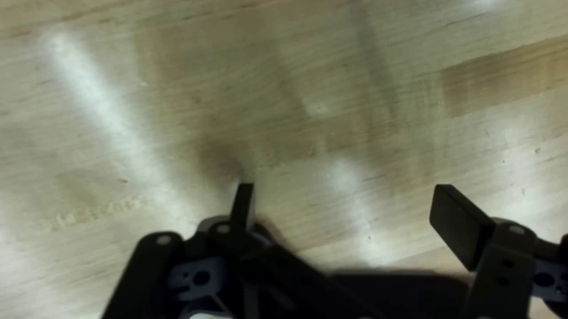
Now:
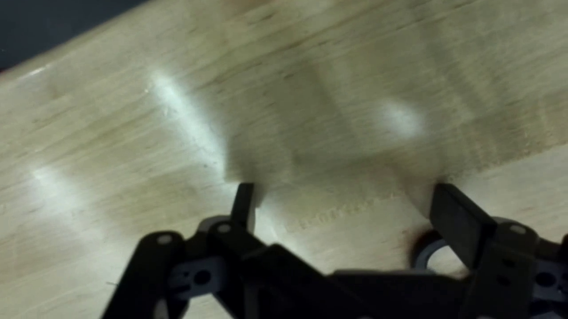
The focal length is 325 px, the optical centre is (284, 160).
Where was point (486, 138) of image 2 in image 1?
[276, 140]
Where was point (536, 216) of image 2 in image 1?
[322, 213]
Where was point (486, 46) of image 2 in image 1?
[273, 51]
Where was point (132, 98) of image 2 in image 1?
out of view
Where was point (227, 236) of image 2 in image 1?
on the gripper
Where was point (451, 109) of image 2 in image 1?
[243, 108]
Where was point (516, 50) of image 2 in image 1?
[300, 60]
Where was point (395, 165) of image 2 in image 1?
[191, 159]
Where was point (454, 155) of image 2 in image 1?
[248, 153]
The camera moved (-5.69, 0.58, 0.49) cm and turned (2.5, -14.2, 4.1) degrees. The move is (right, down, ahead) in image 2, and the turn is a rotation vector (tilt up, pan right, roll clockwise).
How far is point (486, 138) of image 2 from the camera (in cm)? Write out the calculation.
Match in image 1: (276, 140)
Lens distortion: small
Without the rotation = (276, 140) rotated by (-2.5, 14.2, -4.1) degrees = (357, 152)
Disparity in x = 357 - 486 = -129 px
Pixels from centre = 357 - 284 = 73 px
Depth = (focal length * move right - pixels from centre * move ahead) / disparity = (325 * (-5.69) - 73 * 0.49) / (-129) = (-1849.25 - 35.77) / (-129) = -1885.02 / (-129) = 14.6 cm
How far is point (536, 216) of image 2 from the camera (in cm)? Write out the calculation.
Match in image 1: (322, 213)
Lens distortion: small
Without the rotation = (322, 213) rotated by (-2.5, 14.2, -4.1) degrees = (413, 226)
Disparity in x = 413 - 536 = -123 px
Pixels from centre = 413 - 284 = 129 px
Depth = (focal length * move right - pixels from centre * move ahead) / disparity = (325 * (-5.69) - 129 * 0.49) / (-123) = (-1849.25 - 63.21) / (-123) = -1912.46 / (-123) = 15.5 cm
